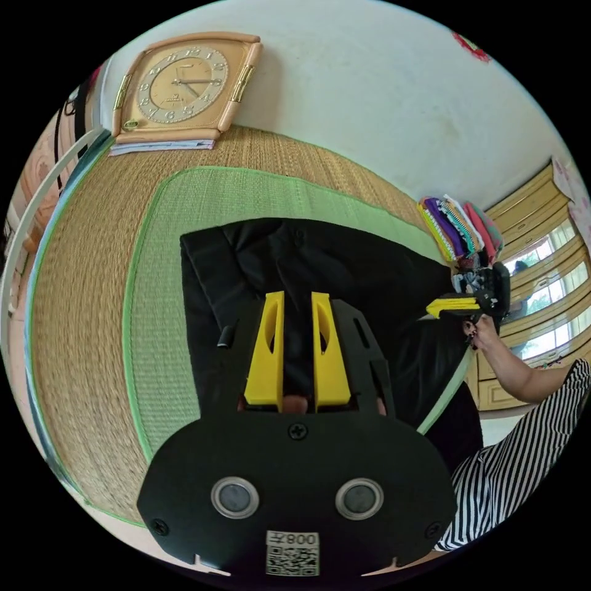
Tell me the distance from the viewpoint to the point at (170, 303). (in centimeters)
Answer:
20 centimeters.
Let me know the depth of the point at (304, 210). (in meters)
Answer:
0.35 meters.
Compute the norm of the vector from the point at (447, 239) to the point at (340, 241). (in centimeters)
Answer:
88 centimeters.
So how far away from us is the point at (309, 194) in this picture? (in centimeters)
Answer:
38 centimeters.
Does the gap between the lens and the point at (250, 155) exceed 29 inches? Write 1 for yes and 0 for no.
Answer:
0
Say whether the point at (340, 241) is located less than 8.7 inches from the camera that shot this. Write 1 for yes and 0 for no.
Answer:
0
